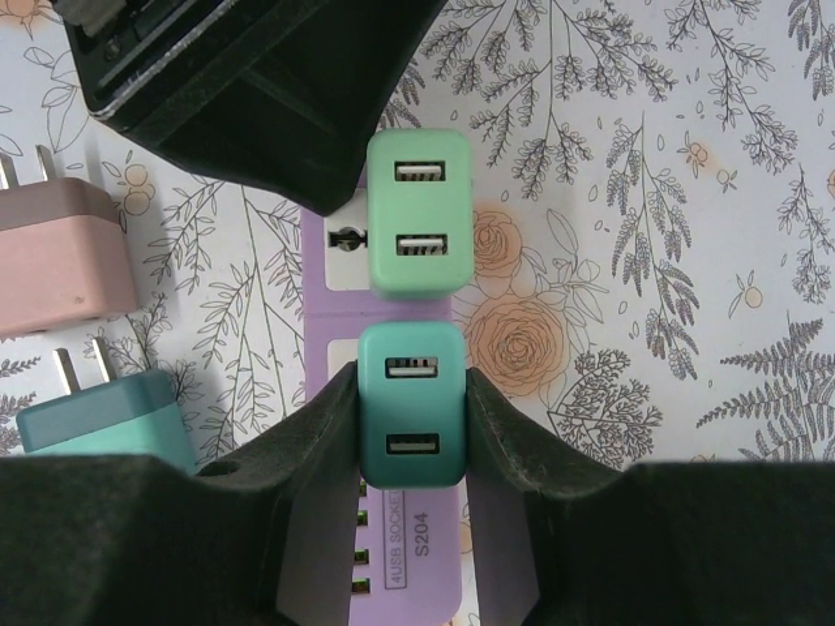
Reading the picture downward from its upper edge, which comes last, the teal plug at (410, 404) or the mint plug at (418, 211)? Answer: the teal plug
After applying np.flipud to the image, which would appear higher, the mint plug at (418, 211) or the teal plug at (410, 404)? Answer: the teal plug
